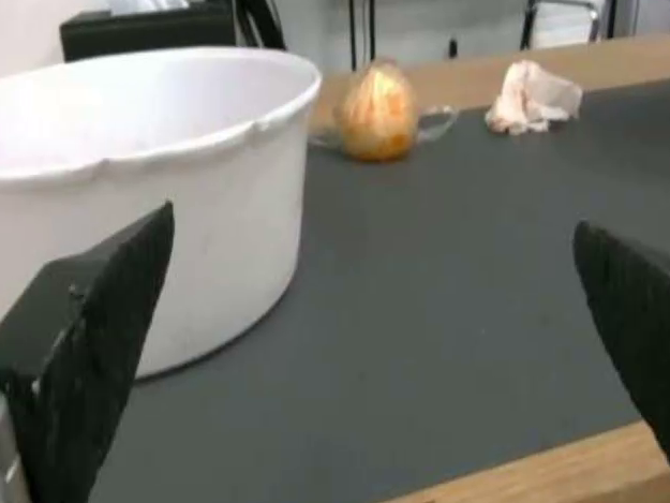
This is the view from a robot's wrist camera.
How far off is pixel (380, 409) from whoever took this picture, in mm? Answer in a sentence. Pixel (380, 409) is at a depth of 237 millimetres.
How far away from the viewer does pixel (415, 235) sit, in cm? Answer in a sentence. The distance between the lens and pixel (415, 235) is 36.1 centimetres.
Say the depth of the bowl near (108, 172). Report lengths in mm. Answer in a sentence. The bowl near (108, 172) is at a depth of 203 millimetres.
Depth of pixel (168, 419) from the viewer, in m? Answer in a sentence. Pixel (168, 419) is at a depth of 0.237 metres.
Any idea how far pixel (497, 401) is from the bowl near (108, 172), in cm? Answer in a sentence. The distance of pixel (497, 401) from the bowl near (108, 172) is about 18.3 centimetres.
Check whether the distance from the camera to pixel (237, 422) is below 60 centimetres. yes
